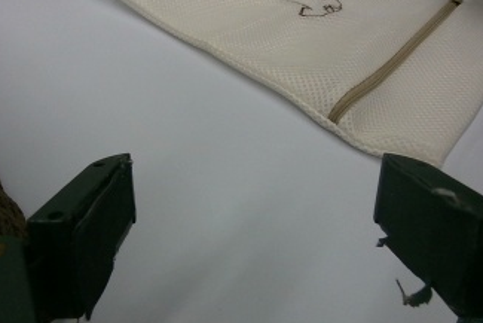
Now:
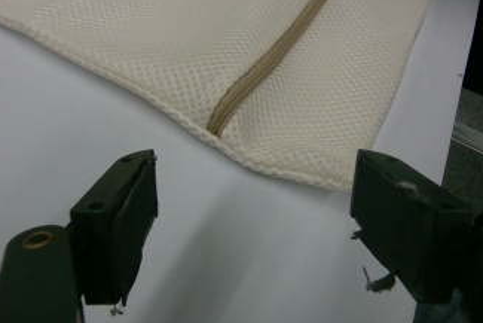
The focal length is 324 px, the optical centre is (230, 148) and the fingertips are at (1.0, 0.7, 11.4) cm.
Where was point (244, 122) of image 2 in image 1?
[356, 115]
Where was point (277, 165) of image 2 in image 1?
[377, 147]
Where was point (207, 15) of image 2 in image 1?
[330, 45]
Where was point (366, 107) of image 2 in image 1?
[450, 119]
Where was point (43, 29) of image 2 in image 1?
[220, 46]
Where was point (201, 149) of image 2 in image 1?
[321, 133]
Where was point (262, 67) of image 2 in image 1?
[369, 82]
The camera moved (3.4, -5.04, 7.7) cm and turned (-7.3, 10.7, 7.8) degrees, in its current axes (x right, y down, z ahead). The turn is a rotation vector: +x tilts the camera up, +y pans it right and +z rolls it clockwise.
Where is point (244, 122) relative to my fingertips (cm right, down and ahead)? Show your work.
In image 1: (356, 115)
Lens distortion: small
With the camera's turn undone = (356, 115) rotated by (7.3, -10.7, -7.8) degrees = (284, 63)
Disparity in y = 63 − 122 = -59 px
Pixels from centre = 63 − 148 = -85 px
Depth = (focal length × move down − pixels from centre × move ahead) / disparity = (324 × (-5.04) − (-85) × 7.7) / (-59) = (-1632.96 − (-654.5)) / (-59) = -978.46 / (-59) = 16.6 cm
Right of the camera = (x − centre x) × depth / focal length = (244 − 230) × 16.6 / 324 = 0.7 cm
Down from the camera = (y − centre y) × depth / focal length = (122 − 148) × 16.6 / 324 = -1.3 cm
From the fingertips = (right, down, depth) − fingertips = (0.7, -1.3, 16.6) − (1.0, 0.7, 11.4) = (-0.3, -2.0, 5.2) cm
Between the fingers? no
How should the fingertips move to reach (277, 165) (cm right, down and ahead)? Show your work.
In image 1: (377, 147)
Lens distortion: small
With the camera's turn undone = (377, 147) rotated by (7.3, -10.7, -7.8) degrees = (306, 92)
Disparity in y = 92 − 165 = -73 px
Pixels from centre = 92 − 148 = -56 px
Depth = (focal length × move down − pixels from centre × move ahead) / disparity = (324 × (-5.04) − (-56) × 7.7) / (-73) = (-1632.96 − (-431.2)) / (-73) = -1201.76 / (-73) = 16.5 cm
Right of the camera = (x − centre x) × depth / focal length = (277 − 230) × 16.5 / 324 = 2.4 cm
Down from the camera = (y − centre y) × depth / focal length = (165 − 148) × 16.5 / 324 = 0.9 cm
From the fingertips = (right, down, depth) − fingertips = (2.4, 0.9, 16.5) − (1.0, 0.7, 11.4) = (1.4, 0.2, 5.1) cm
Between the fingers? no
